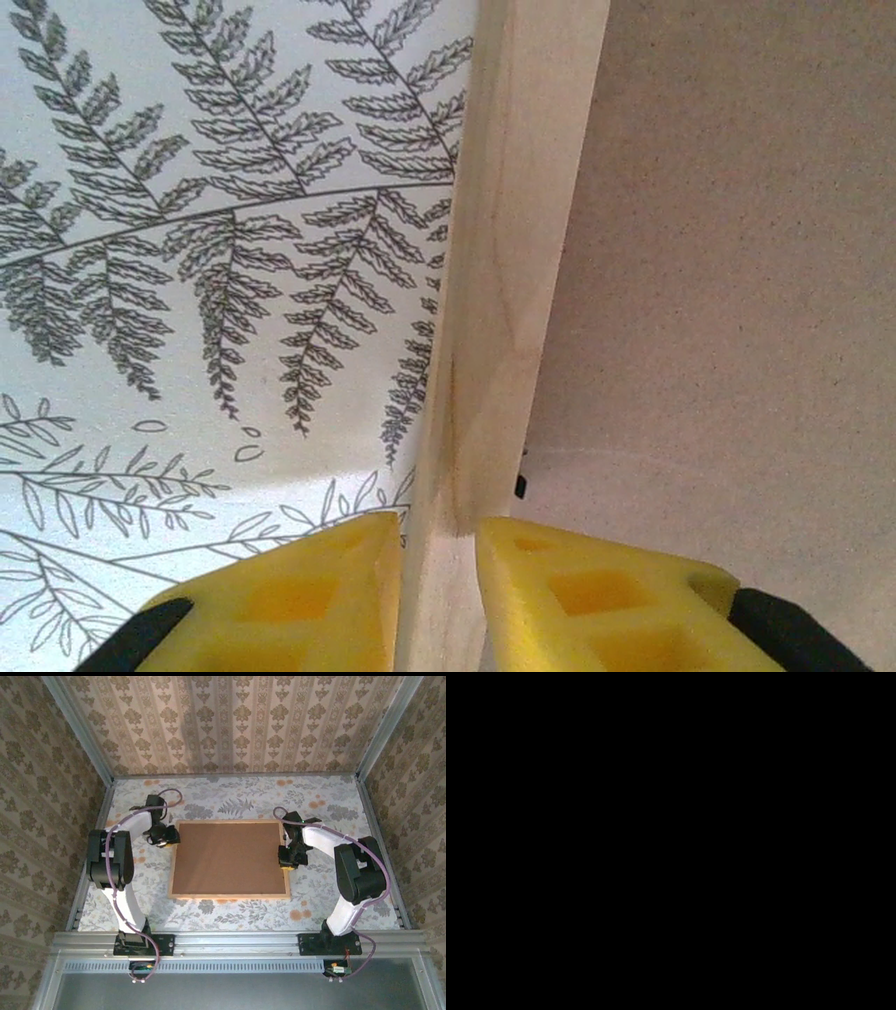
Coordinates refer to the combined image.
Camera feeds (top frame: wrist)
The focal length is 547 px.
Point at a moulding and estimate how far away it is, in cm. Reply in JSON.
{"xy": [511, 252], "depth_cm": 9.3}
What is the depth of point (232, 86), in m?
0.08
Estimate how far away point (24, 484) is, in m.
0.09
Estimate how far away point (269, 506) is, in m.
0.10
